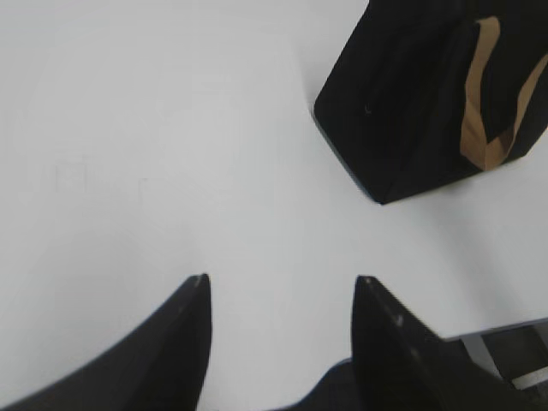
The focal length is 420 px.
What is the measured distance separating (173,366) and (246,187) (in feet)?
1.112

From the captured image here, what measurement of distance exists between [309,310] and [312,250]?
0.057 meters

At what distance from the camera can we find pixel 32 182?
37.7cm

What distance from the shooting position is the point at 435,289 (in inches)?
15.49

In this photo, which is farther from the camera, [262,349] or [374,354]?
[262,349]

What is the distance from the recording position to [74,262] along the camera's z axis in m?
0.345

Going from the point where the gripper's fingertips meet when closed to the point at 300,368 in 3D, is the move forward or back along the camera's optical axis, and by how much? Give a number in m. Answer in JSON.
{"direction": "forward", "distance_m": 0.217}

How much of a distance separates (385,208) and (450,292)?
101mm

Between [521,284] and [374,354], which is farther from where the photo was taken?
[521,284]

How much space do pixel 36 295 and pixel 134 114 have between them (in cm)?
21.1

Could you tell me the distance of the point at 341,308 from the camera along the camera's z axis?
374 millimetres

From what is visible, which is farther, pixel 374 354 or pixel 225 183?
pixel 225 183

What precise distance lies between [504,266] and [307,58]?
344 millimetres

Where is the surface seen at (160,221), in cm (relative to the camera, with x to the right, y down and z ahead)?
(-10.6, 2.5, 38.3)

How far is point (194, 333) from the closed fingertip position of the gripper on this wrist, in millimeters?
30

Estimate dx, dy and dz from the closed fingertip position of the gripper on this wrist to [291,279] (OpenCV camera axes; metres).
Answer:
(0.011, 0.044, 0.255)

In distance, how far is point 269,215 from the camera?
1.329 feet

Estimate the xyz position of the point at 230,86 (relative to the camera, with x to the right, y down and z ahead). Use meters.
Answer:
(-0.055, -0.129, 0.507)

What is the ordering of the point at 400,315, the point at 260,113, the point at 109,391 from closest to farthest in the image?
1. the point at 109,391
2. the point at 400,315
3. the point at 260,113

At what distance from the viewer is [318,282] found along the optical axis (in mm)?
381

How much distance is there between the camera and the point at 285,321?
0.355m

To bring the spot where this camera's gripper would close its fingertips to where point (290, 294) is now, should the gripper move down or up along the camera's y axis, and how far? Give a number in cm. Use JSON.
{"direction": "down", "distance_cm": 5.6}

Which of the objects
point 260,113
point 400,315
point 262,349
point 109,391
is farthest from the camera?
point 260,113

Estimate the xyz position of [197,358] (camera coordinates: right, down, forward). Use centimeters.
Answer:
(-1.9, 4.0, 10.3)

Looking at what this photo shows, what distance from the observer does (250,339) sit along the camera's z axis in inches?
13.50

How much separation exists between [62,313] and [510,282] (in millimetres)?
402

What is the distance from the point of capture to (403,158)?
0.377 meters
